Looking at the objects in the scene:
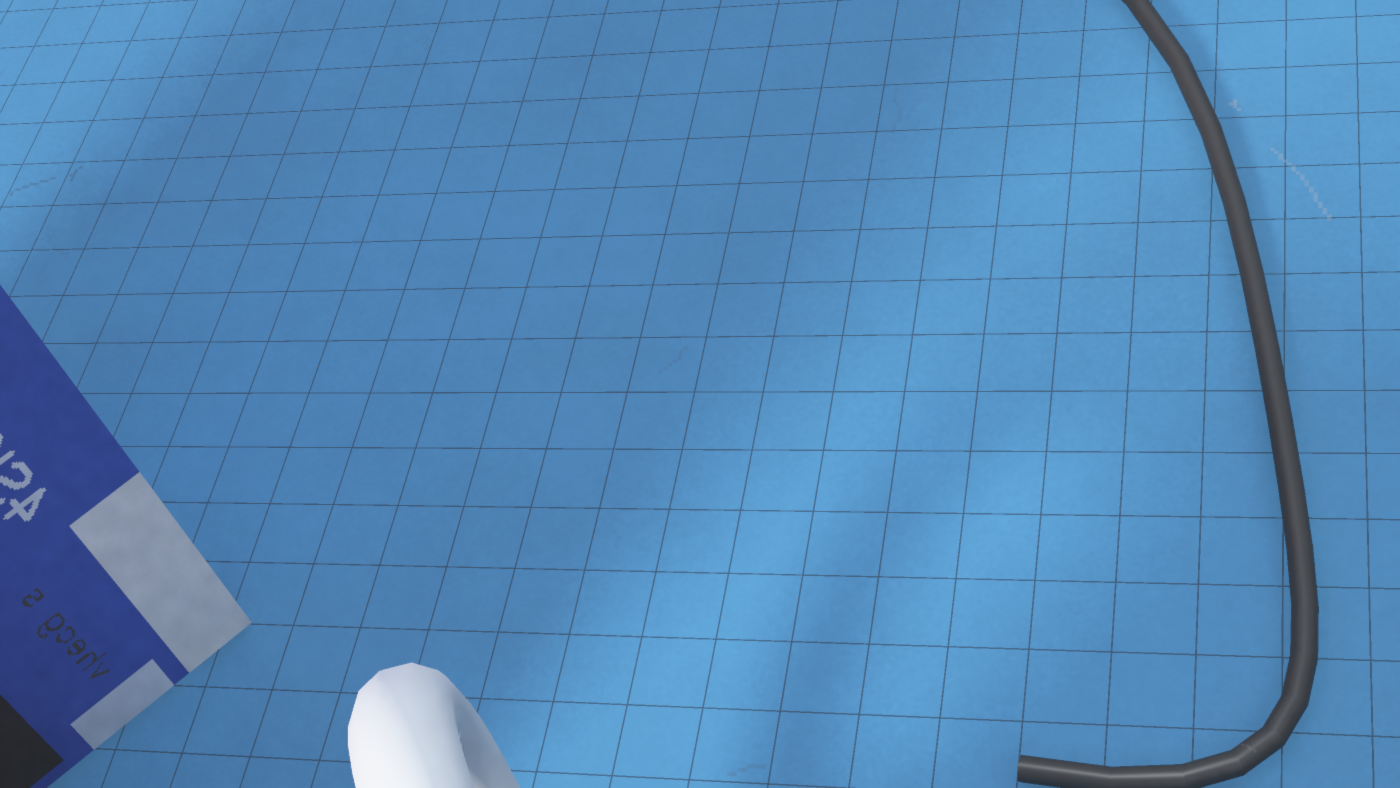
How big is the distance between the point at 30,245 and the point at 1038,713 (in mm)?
185

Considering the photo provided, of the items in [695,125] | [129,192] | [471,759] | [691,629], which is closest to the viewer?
[471,759]

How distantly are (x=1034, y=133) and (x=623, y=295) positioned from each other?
2.51 inches

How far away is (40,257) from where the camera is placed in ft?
1.090

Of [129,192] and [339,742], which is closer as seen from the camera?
[339,742]

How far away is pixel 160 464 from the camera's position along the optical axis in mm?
298

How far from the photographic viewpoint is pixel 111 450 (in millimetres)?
245

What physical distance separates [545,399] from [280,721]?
0.057 meters

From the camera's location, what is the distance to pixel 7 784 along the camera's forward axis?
26.2cm

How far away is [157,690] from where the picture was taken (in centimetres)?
27.1

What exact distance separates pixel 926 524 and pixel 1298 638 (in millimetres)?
48

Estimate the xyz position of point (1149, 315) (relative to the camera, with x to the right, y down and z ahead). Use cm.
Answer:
(6.0, -1.0, 27.4)

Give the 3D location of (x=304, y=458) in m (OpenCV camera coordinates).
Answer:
(-0.056, 0.009, 0.293)

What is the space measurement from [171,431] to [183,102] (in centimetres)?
7.2

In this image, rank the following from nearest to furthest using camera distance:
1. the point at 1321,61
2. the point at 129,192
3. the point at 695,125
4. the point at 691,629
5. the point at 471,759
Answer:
the point at 471,759 → the point at 691,629 → the point at 1321,61 → the point at 695,125 → the point at 129,192

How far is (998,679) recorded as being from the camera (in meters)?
0.246

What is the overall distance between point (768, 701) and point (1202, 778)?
0.172 ft

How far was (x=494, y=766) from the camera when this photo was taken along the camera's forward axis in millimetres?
207

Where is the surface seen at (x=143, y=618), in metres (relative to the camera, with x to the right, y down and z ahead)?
(-0.071, 0.028, 0.262)

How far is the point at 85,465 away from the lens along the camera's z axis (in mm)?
243

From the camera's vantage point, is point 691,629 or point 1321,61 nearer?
point 691,629

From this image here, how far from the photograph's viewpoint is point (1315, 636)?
0.237m

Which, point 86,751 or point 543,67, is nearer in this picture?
point 86,751
